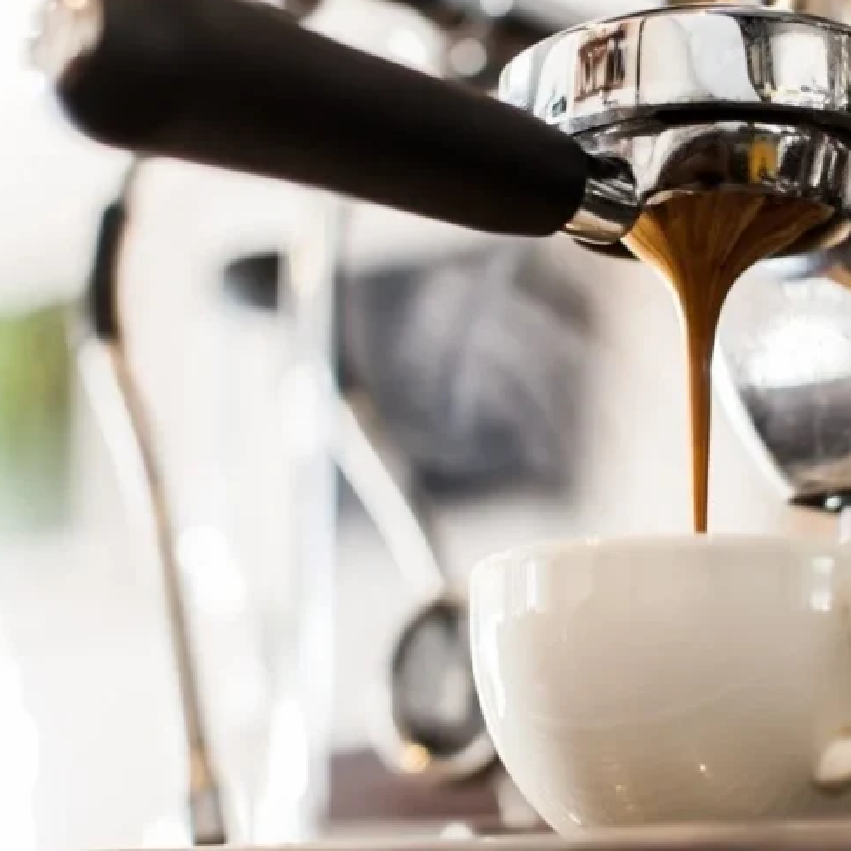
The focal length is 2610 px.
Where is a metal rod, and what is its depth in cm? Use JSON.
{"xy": [147, 498], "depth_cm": 74.7}
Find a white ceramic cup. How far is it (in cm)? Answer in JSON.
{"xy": [717, 676], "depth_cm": 45.2}
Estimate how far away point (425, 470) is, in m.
0.911
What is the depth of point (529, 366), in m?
0.875
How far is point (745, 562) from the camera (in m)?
0.456
